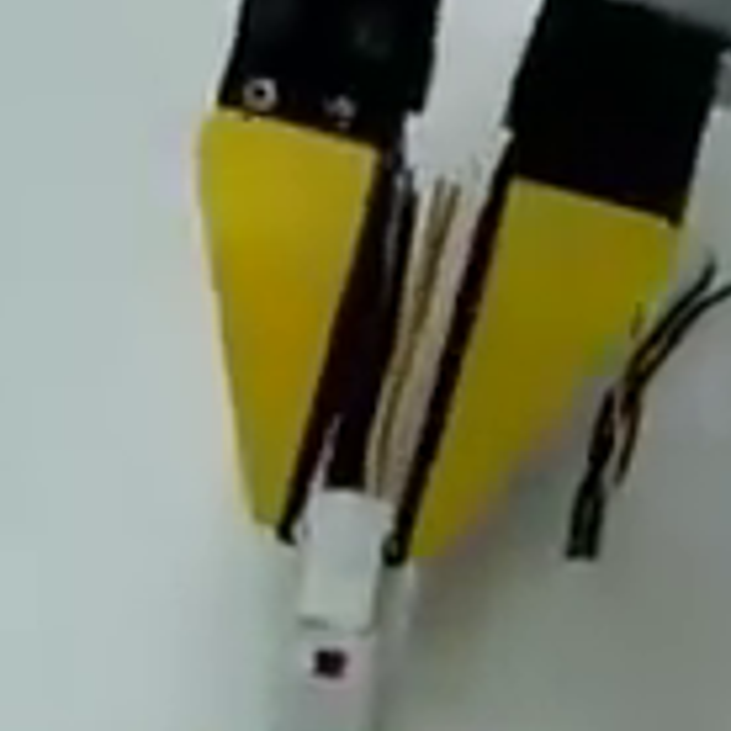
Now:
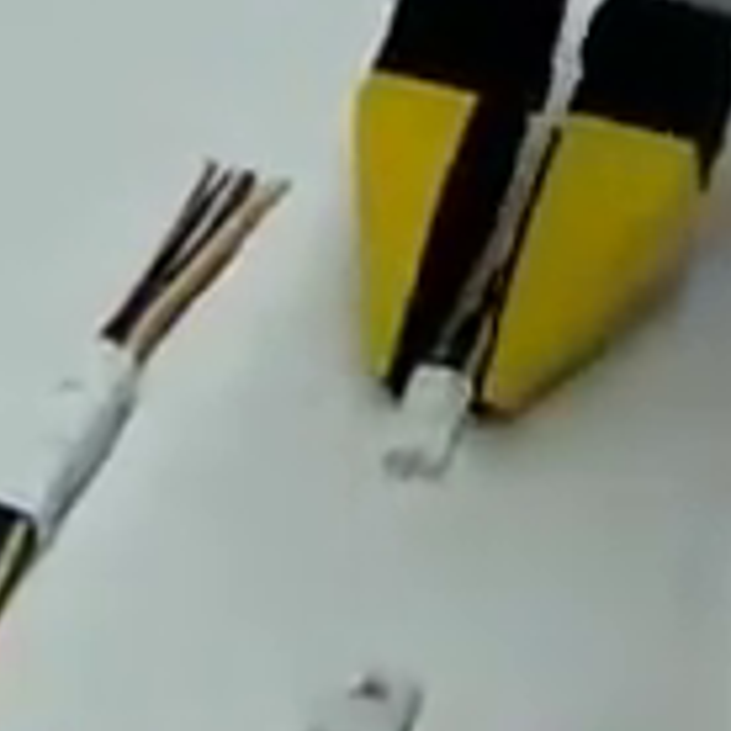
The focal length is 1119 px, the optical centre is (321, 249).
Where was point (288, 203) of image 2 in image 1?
hidden
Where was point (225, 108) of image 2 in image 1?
hidden
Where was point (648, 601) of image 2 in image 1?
out of view
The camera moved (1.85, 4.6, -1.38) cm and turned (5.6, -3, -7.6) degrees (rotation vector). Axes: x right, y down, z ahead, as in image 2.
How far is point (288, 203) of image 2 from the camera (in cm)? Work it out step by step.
Same point in image 1: hidden, so can't triangulate
Estimated depth ≈ 22.1 cm
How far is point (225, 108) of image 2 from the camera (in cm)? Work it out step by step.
Same point in image 1: hidden, so can't triangulate
Estimated depth ≈ 25.0 cm
